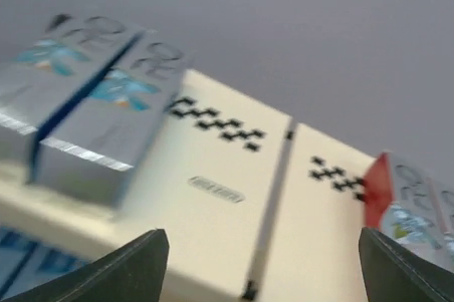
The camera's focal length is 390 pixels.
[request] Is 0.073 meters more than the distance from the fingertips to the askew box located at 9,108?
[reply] nope
